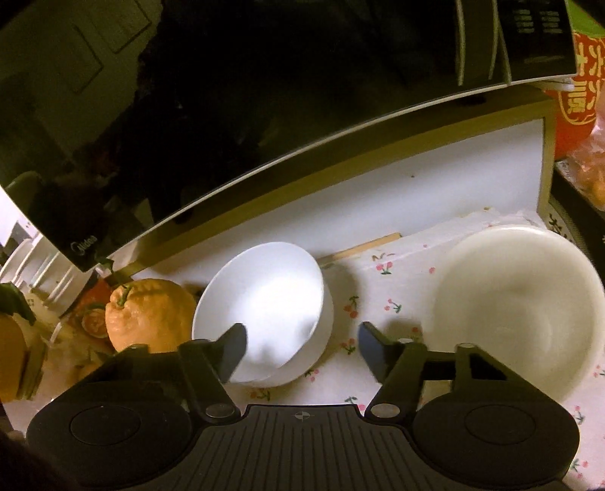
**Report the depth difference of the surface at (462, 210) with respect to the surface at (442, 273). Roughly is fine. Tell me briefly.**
3 inches more distance.

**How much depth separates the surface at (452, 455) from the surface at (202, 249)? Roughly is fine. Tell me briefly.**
8 inches farther.

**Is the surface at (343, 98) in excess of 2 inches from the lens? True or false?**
true

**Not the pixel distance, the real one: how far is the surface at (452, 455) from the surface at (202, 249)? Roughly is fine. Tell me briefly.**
Roughly 10 inches.

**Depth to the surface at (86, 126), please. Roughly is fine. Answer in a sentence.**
It's roughly 4 inches from the lens.

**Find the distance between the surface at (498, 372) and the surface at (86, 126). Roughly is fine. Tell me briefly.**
9 inches or so.

